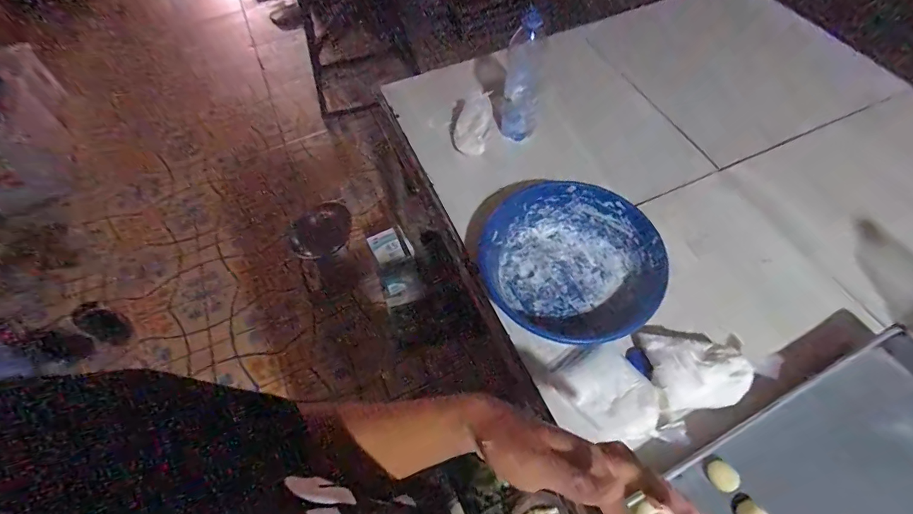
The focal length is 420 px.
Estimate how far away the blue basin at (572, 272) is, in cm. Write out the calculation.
Opposite edges: (477, 262), (668, 262)
Actual size: about 29.1 cm
Size in the image = 668 - 477 = 191 px
Distance from the camera = focal length * actual size / size in the image = 420 * 29.1 / 191 = 64.0 cm
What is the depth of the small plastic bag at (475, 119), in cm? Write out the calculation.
Opposite edges: (486, 91), (465, 155)
Actual size: about 12.3 cm
Size in the image = sqrt((486 - 465)^2 + (155 - 91)^2) = 67 px
Distance from the camera = focal length * actual size / size in the image = 420 * 12.3 / 67 = 77.1 cm
